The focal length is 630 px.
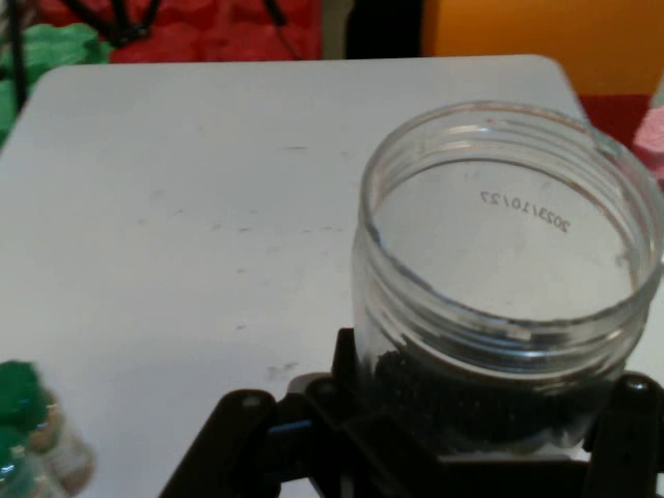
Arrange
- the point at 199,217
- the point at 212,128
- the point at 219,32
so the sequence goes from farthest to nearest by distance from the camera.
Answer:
the point at 219,32 > the point at 212,128 > the point at 199,217

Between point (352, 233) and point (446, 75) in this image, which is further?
point (446, 75)

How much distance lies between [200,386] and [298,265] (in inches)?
5.11

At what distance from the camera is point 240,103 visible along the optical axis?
684 mm

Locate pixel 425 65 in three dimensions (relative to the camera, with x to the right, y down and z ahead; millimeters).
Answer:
(107, -211, 726)

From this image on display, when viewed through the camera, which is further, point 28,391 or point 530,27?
point 530,27

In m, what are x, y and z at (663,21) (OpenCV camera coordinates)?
(0.403, -0.278, 0.771)

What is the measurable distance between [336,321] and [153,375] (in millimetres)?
139

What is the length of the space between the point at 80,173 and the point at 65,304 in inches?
6.36

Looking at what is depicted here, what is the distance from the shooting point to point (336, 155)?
618 millimetres

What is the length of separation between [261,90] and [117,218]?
23.2cm

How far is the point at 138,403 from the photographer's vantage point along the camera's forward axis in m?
0.436

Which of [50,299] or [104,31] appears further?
[104,31]

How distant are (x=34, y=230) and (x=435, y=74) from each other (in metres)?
0.448

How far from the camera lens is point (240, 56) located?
2.752 ft

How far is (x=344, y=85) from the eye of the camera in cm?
70.3

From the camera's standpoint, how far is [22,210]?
22.42 inches

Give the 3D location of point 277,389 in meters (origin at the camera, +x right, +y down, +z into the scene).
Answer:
(-0.038, 0.098, 0.439)

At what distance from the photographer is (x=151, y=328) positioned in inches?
18.86

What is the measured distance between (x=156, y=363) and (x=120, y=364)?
0.083ft

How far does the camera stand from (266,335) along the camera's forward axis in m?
0.471

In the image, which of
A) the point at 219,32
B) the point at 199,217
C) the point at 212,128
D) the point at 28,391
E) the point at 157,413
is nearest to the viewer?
the point at 28,391

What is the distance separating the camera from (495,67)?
28.30 inches
